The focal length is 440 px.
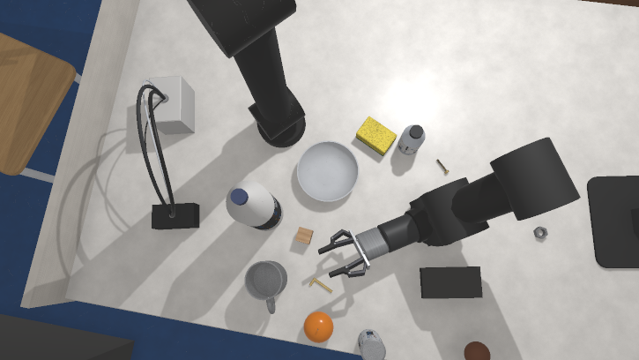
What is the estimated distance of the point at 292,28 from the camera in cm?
119.2

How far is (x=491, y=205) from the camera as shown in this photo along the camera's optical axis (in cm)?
79.4

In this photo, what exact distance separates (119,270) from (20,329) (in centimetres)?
92.3

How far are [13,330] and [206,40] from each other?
1.348 meters

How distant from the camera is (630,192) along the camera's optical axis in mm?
1065

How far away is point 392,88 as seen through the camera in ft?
3.769

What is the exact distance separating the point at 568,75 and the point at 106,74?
3.898 feet

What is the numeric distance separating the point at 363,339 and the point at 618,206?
2.267 feet

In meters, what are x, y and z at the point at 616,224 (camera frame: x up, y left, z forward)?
(-0.106, -0.707, 1.053)

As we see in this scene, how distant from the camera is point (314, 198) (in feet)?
3.512

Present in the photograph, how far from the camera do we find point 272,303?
3.395 feet

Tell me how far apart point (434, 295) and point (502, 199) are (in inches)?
13.81

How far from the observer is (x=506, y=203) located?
2.533 ft

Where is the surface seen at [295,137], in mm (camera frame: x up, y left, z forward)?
(108, 60, 1101)

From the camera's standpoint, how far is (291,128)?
1098mm

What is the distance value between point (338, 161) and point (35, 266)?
2.445 feet

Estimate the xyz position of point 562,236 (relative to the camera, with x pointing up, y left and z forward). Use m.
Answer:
(-0.135, -0.587, 1.064)

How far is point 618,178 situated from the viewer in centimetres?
107.2
